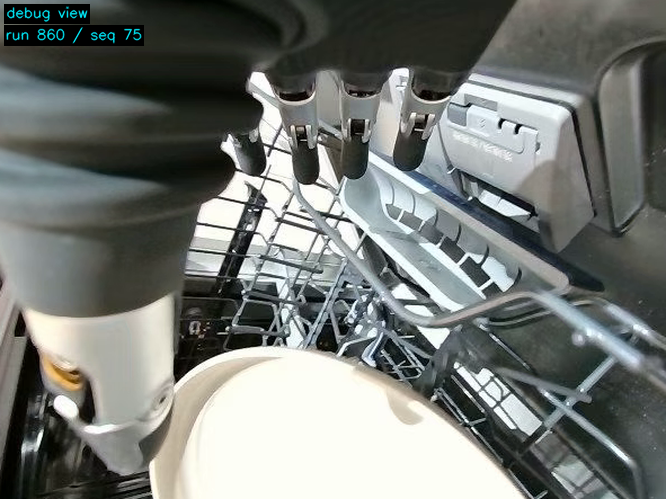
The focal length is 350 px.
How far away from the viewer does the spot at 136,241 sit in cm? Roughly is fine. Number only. 6
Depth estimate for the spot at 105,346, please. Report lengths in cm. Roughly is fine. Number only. 7
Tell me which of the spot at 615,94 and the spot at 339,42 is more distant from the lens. spot at 615,94
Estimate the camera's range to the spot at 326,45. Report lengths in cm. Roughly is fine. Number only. 7
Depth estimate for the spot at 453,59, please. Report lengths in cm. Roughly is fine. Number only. 8
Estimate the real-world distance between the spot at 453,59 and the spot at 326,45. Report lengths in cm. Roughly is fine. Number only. 3
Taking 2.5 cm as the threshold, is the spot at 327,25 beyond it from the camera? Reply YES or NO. YES
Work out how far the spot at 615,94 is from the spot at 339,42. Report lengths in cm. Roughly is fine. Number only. 17
